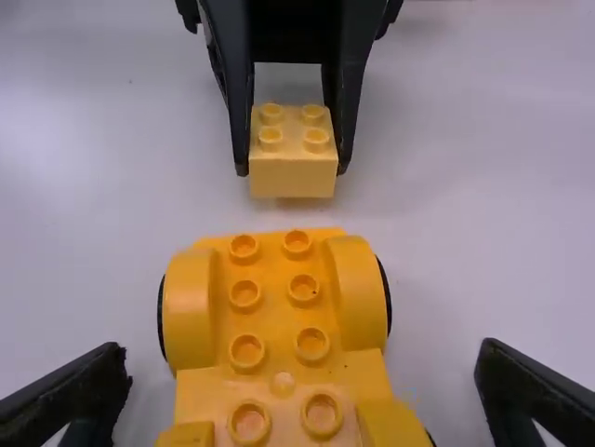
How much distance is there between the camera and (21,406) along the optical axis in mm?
63

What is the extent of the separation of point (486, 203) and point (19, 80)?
11.05 inches

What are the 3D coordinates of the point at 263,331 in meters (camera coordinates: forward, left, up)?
(0.097, 0.009, -0.027)

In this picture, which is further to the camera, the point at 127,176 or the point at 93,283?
the point at 127,176

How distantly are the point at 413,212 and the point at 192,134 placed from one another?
118mm

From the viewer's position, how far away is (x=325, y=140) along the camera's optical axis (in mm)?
131

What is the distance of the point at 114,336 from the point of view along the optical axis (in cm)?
11.9

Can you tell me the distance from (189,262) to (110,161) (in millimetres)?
107

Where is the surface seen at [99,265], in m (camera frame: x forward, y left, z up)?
(0.137, 0.075, -0.014)

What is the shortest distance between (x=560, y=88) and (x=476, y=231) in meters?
0.143

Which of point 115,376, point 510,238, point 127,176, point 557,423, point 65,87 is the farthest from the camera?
point 65,87

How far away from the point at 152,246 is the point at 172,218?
15 millimetres

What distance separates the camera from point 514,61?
242 mm

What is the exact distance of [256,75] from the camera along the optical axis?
0.755ft

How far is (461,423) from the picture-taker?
3.99 inches

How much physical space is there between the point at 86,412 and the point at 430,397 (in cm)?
9.0

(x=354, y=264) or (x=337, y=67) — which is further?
(x=337, y=67)

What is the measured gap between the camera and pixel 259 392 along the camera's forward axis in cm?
8.7

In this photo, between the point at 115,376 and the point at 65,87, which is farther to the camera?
the point at 65,87

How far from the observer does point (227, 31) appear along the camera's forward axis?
0.122m

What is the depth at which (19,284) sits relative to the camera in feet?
0.431

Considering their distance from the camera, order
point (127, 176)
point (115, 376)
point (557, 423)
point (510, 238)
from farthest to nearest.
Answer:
1. point (127, 176)
2. point (510, 238)
3. point (115, 376)
4. point (557, 423)

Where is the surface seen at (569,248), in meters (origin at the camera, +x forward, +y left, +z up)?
(0.141, -0.106, -0.008)
